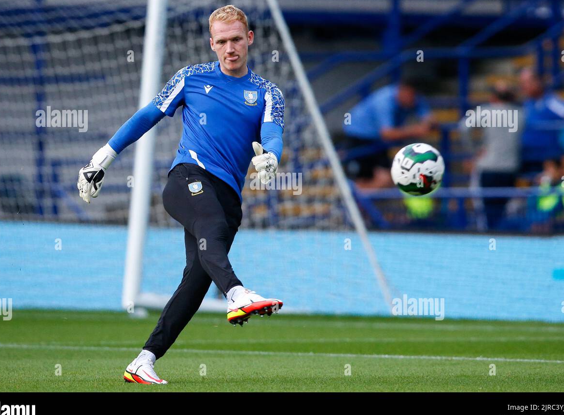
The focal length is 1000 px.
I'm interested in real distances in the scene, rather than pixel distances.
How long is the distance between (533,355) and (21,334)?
15.3 feet

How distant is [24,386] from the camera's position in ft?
18.1

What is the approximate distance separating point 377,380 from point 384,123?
1002 centimetres

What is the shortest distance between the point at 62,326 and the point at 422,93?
35.9ft

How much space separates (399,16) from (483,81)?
2.70m

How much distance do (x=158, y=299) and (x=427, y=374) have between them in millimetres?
4988

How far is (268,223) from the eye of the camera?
1239 centimetres

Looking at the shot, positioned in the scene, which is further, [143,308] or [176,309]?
[143,308]

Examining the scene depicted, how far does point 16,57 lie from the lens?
58.9ft

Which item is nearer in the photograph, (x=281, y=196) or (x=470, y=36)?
(x=281, y=196)

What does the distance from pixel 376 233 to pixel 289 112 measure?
1.99 meters

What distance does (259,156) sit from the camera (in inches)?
209

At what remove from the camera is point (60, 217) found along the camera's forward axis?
14.2m

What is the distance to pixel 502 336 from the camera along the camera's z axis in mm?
9391

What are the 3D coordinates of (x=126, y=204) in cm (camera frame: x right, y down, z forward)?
(-227, -4, 1450)

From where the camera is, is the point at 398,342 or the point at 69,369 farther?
the point at 398,342

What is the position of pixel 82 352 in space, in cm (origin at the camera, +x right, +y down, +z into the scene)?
(-156, 113, 779)

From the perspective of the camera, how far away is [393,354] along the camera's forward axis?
773cm

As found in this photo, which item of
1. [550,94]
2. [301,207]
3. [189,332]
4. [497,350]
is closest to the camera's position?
[497,350]

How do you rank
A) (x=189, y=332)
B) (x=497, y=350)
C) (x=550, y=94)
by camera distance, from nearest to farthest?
1. (x=497, y=350)
2. (x=189, y=332)
3. (x=550, y=94)

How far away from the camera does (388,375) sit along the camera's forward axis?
6.25 m

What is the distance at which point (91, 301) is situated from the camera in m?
13.1

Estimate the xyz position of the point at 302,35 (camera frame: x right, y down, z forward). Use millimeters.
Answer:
(456, -3869, 22414)
